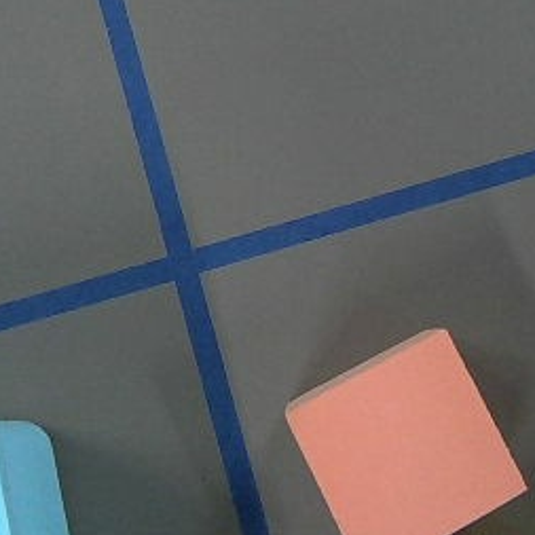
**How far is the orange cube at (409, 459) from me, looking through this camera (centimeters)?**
approximately 33.0 centimeters

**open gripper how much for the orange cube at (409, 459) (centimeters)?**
approximately 6.1 centimeters

